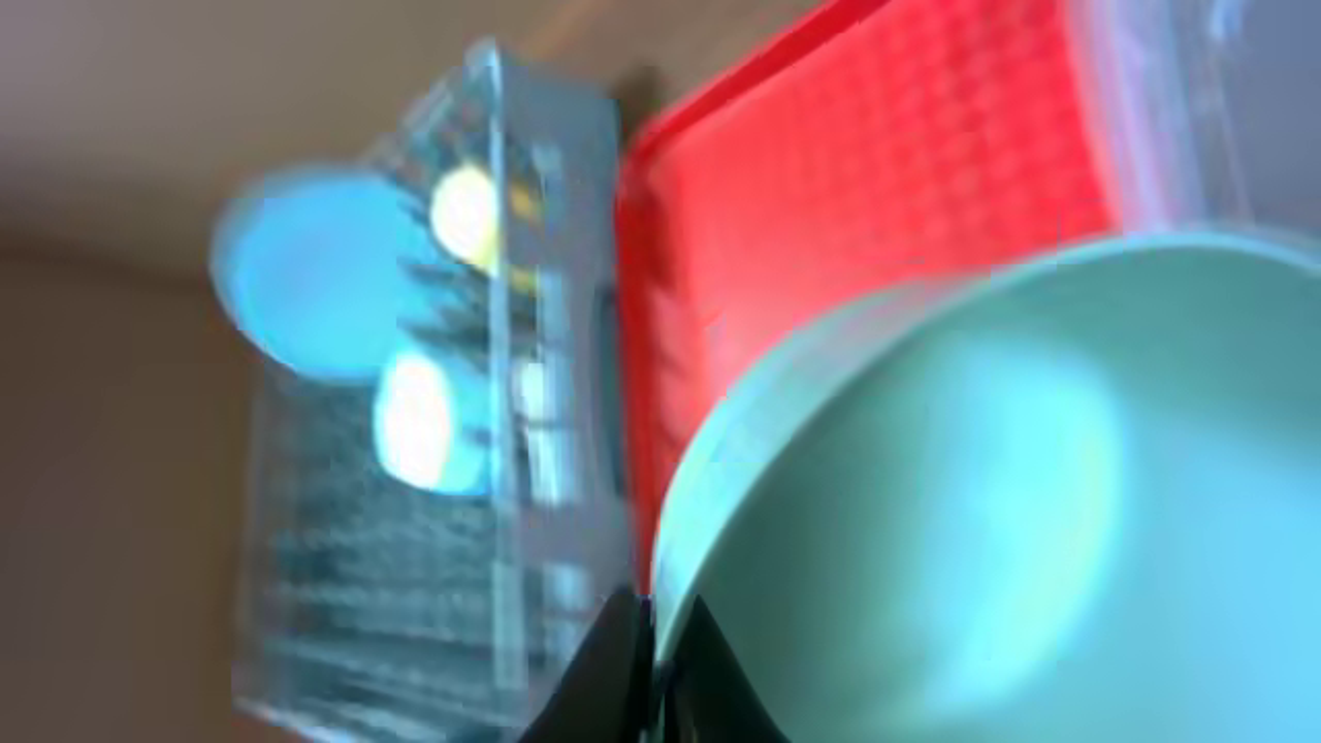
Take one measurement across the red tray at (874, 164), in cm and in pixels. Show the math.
Physical size ≈ 29.3 cm
Edge pixels: (623, 358), (1068, 44)
Apparent size = √((1068 − 623)² + (358 − 44)²) = 545 px
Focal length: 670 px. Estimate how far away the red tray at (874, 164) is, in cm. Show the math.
Depth = focal length × physical size / apparent size = 670 × 29.3 / 545 = 36.0 cm
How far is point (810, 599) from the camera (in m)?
0.124
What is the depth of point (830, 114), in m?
0.372
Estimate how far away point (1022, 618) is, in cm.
13.1
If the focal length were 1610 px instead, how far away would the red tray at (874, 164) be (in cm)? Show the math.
Depth = focal length × physical size / apparent size = 1610 × 29.3 / 545 = 86.6 cm
